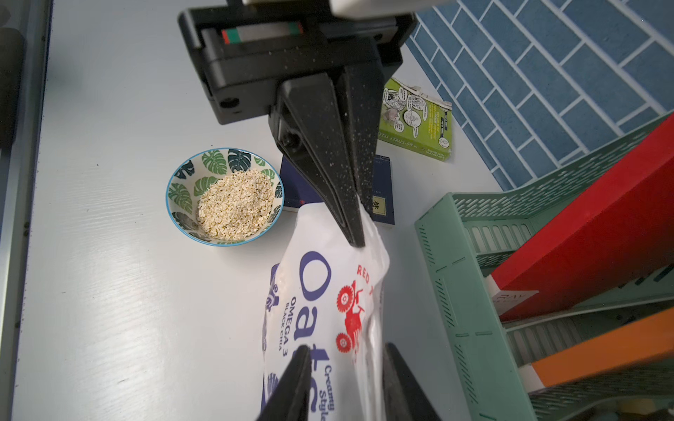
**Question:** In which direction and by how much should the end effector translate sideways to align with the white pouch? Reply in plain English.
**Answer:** Looks like 2.0 centimeters left.

